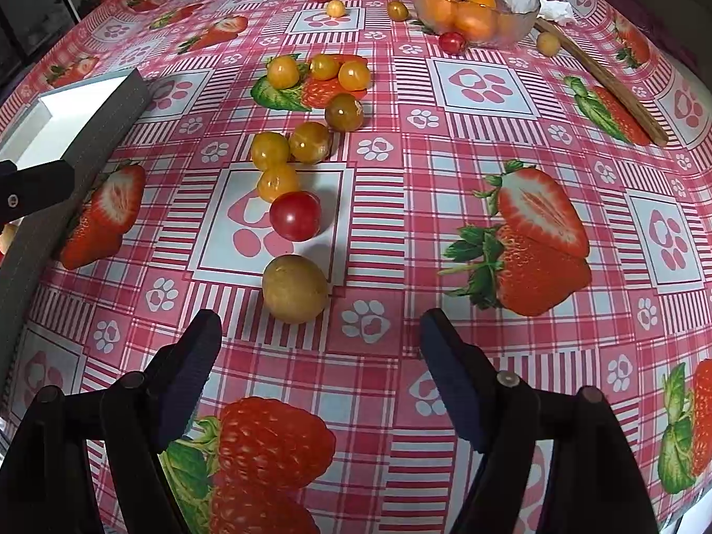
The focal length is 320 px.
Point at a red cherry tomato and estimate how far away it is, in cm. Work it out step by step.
Location: (296, 211)
Opposite edges: (269, 216), (320, 216)
Size in pixels = 320 - 269 = 51 px
Real size ≈ 2.2 cm
Depth = focal length * real size / size in pixels = 320 * 2.2 / 51 = 13.8 cm
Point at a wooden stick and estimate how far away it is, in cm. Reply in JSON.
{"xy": [544, 24], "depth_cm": 23.8}
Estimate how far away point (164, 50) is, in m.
0.304
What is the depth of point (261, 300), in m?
0.136
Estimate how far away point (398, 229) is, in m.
0.144
